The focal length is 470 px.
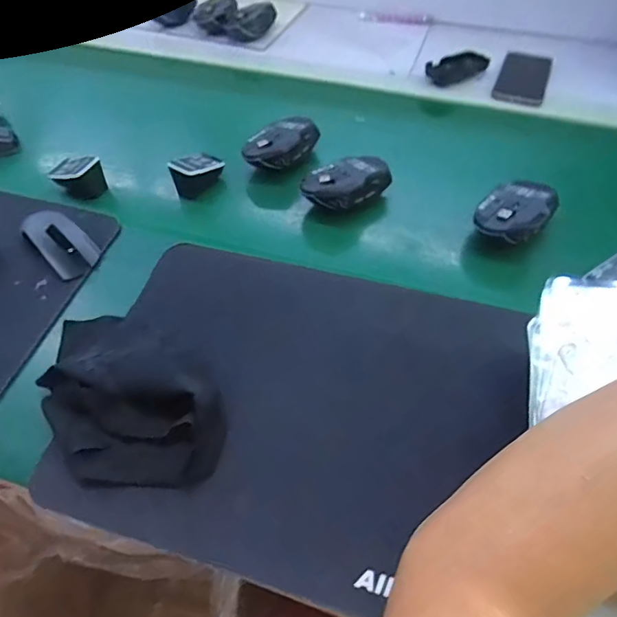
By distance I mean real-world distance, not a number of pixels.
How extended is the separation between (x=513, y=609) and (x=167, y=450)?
0.938 feet

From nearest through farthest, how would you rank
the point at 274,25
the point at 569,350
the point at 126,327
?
1. the point at 569,350
2. the point at 126,327
3. the point at 274,25

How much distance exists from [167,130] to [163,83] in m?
0.095

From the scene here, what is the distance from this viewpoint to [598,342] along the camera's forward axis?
13.77 inches

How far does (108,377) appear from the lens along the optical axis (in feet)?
1.316

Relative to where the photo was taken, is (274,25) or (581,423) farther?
(274,25)

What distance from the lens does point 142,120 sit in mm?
993

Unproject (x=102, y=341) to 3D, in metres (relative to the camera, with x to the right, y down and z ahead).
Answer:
(-0.198, 0.032, 0.449)

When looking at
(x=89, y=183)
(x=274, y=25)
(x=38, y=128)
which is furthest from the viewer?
(x=38, y=128)

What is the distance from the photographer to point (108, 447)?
402 mm

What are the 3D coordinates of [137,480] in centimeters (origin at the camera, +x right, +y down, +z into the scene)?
(-14.4, 14.5, 39.3)

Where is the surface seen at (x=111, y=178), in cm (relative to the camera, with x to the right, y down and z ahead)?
(-45.0, -29.6, 106.8)

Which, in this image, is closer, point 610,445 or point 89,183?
point 610,445

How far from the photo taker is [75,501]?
1.276 ft

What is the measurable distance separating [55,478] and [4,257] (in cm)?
28.2

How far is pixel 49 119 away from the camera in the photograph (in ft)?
3.220

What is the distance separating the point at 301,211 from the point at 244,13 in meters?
0.481

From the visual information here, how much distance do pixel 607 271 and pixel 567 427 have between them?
31.1cm

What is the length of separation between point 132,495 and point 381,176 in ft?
1.427

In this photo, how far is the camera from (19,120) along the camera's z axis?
3.183 feet

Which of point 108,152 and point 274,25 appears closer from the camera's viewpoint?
point 274,25

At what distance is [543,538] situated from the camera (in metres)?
0.205

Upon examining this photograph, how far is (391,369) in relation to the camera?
0.457 meters
